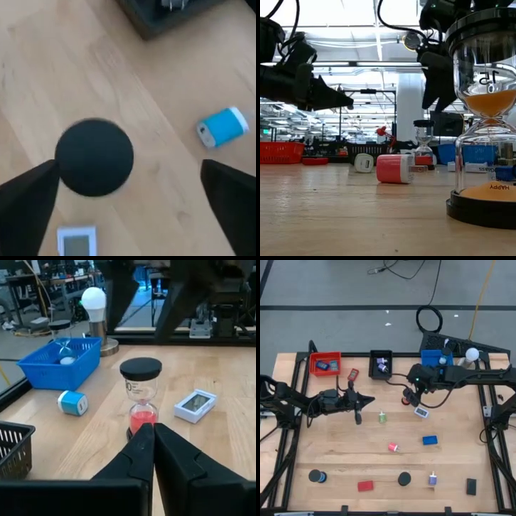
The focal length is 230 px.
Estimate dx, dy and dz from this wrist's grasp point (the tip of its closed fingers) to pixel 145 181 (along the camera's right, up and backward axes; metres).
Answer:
(0.016, -0.034, -0.119)

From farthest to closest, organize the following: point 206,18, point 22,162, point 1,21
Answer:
point 206,18 → point 1,21 → point 22,162

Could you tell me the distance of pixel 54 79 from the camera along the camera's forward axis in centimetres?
23.7

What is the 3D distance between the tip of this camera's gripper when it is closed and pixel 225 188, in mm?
41

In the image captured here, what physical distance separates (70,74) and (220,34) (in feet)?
0.57

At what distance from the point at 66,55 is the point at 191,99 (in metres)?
0.14

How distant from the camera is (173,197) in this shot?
229mm

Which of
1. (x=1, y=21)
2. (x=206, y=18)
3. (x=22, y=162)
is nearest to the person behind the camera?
(x=22, y=162)

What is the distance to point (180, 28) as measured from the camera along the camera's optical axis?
0.26m

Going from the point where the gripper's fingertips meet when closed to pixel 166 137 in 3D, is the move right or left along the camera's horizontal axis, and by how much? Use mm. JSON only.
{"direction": "right", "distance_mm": 38}

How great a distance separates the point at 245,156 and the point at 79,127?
0.19m

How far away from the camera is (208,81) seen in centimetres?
25.5

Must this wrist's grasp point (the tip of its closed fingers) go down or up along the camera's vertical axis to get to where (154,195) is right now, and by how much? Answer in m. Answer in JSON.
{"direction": "down", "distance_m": 0.047}

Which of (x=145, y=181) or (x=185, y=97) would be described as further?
(x=185, y=97)

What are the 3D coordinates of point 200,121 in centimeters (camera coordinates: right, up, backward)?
(6.9, 0.6, -22.7)

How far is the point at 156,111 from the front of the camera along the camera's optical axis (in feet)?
0.80

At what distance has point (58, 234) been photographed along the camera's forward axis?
0.654ft

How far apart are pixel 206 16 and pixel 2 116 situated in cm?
24.9

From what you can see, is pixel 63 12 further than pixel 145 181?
Yes

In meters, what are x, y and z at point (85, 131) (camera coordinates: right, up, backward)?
(-0.025, -0.002, -0.133)

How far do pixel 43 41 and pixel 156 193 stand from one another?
0.652 feet

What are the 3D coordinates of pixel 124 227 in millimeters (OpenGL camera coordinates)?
(-3, -94, -219)

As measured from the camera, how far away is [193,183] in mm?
234

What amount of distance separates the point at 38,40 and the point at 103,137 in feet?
0.56

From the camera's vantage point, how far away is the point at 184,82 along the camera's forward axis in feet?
0.83

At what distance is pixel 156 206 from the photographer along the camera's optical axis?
0.23 meters

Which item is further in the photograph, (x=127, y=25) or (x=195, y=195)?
(x=127, y=25)
